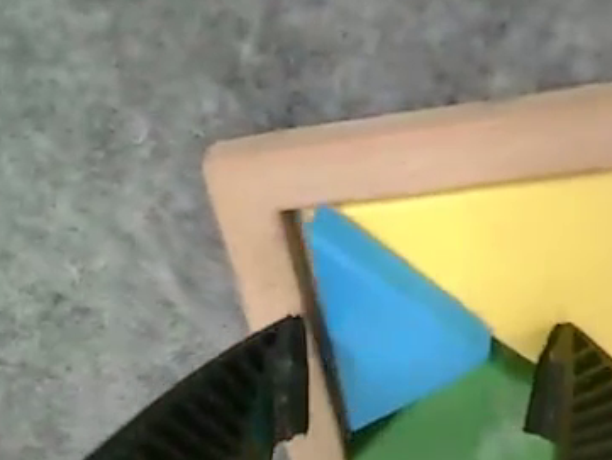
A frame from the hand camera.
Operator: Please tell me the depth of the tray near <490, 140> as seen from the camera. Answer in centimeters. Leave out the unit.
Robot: 11.8
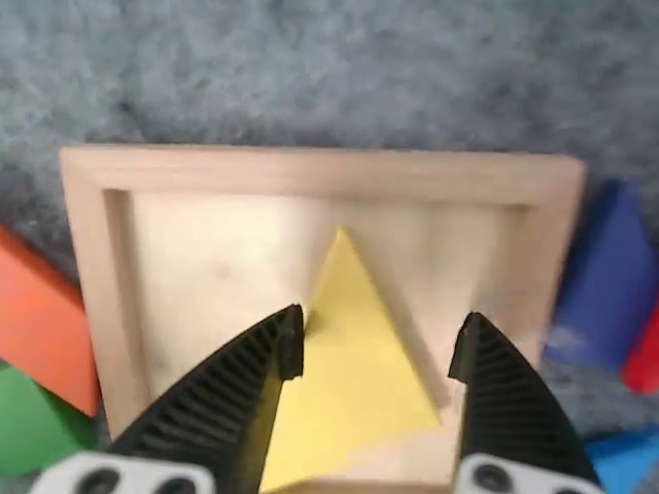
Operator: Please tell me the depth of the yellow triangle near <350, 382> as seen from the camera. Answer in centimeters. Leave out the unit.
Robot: 15.6
